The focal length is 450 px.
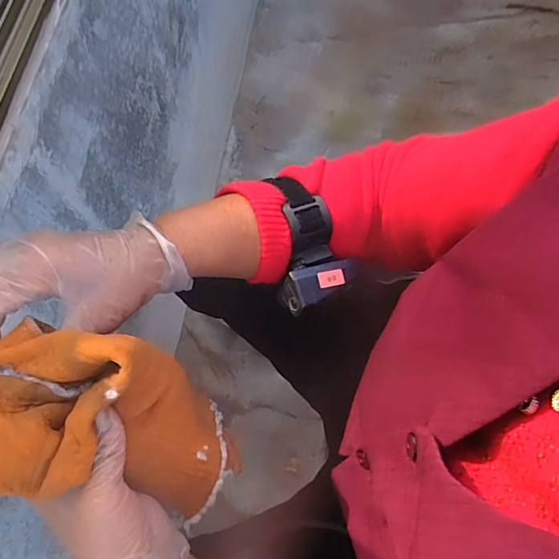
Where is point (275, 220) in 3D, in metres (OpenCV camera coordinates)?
(-0.004, -0.043, 0.340)

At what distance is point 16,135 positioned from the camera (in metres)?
0.406

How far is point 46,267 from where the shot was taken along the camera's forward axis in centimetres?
26.1

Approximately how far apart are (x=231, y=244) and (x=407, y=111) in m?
0.974

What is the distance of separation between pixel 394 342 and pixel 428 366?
50 mm

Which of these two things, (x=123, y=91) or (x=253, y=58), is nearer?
(x=123, y=91)

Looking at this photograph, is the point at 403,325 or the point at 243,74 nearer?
the point at 403,325

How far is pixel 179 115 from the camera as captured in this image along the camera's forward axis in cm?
78.0

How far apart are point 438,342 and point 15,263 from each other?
251mm

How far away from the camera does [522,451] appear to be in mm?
204

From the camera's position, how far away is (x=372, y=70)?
3.941 feet

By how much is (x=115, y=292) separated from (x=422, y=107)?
42.52 inches

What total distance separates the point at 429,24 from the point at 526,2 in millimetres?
252

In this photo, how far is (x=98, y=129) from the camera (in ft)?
1.760

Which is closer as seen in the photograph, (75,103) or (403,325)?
(403,325)

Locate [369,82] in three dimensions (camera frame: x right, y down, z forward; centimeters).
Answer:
(22.2, -48.9, 119.2)

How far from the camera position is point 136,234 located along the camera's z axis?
30.1 cm

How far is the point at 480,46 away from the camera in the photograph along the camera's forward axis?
49.54 inches

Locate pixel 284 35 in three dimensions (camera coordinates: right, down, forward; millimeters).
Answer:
(9, -626, 1233)

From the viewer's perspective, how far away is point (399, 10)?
1.253 m

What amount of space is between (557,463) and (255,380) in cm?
74.6

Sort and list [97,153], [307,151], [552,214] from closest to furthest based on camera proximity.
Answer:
[552,214] → [97,153] → [307,151]

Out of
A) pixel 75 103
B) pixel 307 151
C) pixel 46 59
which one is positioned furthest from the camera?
pixel 307 151
